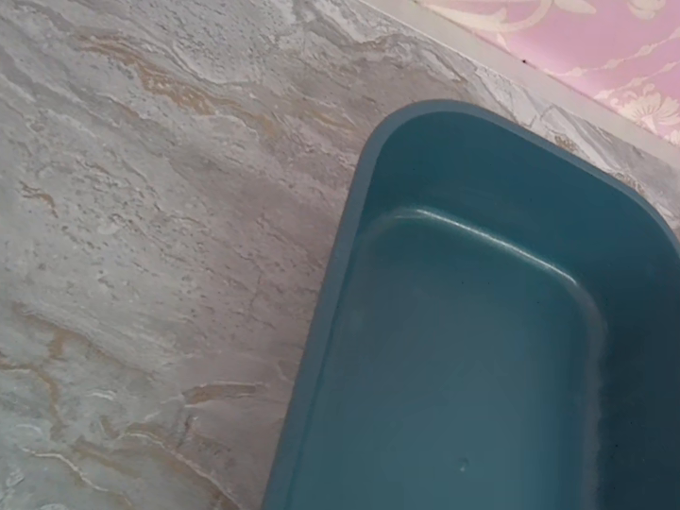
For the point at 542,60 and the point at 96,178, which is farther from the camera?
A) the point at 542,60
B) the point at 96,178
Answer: A)
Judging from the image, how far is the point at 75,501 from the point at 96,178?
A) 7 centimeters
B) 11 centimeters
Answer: B)
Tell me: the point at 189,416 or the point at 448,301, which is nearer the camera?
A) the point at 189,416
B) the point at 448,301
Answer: A)
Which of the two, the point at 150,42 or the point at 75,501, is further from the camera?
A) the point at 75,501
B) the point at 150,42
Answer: B)
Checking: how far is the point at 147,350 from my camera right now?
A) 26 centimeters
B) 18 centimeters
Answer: A)
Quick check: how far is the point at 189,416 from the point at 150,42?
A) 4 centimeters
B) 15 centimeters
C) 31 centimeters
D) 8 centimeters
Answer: B)
